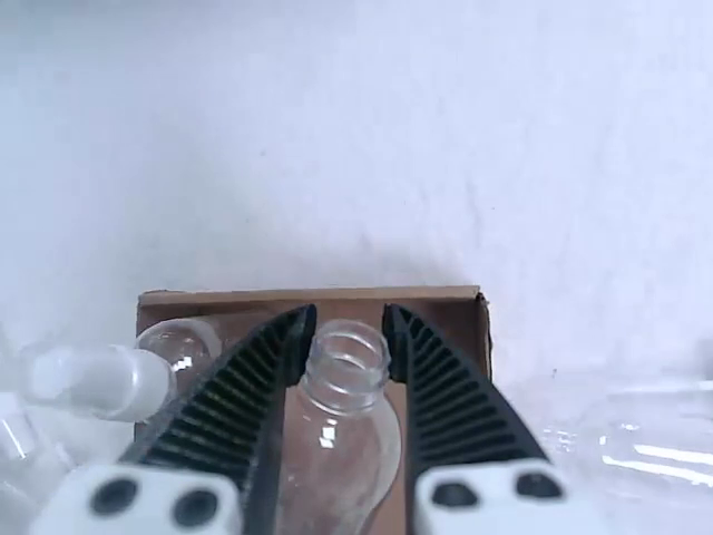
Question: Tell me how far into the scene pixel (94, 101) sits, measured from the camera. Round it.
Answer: Its depth is about 30cm.

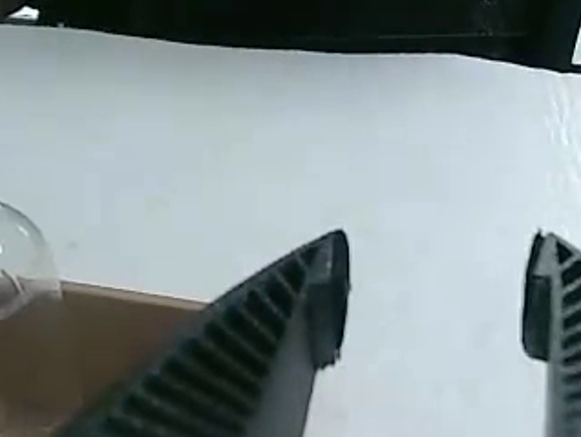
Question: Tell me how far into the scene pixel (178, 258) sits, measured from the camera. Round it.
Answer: Its depth is about 34cm.

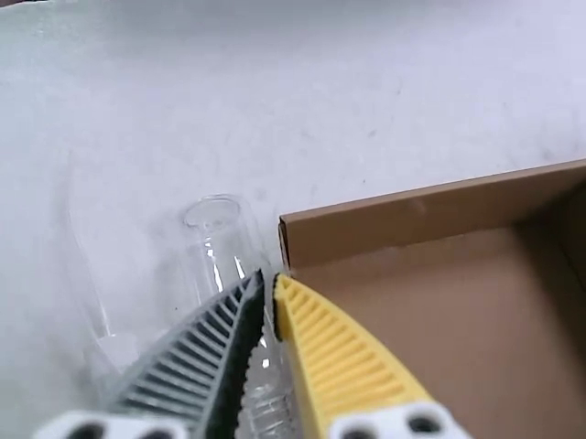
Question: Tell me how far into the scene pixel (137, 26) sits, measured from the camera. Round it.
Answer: Its depth is about 35cm.

